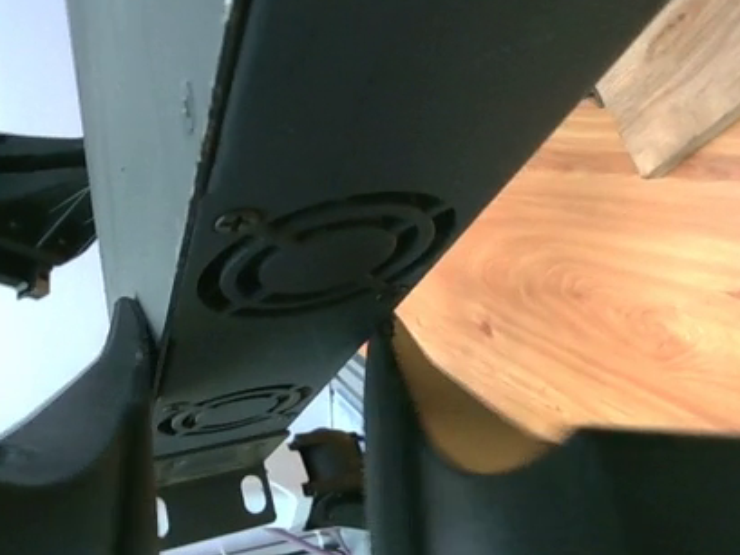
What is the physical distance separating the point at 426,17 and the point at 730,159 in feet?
1.215

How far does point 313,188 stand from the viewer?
0.076 metres

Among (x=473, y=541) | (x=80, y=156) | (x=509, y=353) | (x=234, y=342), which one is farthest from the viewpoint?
(x=509, y=353)

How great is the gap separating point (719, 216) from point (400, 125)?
1.207 ft

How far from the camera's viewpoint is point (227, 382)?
0.136 metres

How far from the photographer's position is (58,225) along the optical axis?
0.347 metres

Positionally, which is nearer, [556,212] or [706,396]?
[706,396]

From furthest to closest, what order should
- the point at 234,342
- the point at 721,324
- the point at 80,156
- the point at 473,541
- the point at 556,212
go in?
the point at 556,212 > the point at 721,324 > the point at 80,156 > the point at 234,342 > the point at 473,541

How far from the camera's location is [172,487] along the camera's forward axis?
106 millimetres

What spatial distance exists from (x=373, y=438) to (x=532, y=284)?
0.446 meters

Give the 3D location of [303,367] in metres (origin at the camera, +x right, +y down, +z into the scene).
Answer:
(-0.014, 0.018, 0.142)

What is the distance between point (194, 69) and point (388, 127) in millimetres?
20

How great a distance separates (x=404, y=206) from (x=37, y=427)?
50 mm

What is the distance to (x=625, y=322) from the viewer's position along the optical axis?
1.533 ft

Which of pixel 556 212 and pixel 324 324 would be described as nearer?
pixel 324 324

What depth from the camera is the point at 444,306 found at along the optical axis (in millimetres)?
688

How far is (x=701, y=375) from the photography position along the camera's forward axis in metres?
0.418

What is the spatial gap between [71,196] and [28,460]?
303 millimetres

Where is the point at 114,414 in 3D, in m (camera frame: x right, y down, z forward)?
(-0.031, 0.017, 0.083)

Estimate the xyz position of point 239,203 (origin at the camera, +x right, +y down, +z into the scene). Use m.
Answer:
(-0.014, -0.008, 0.074)

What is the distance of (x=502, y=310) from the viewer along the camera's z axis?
1.958ft

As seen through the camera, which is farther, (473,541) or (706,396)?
(706,396)

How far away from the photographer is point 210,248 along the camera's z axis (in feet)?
0.271
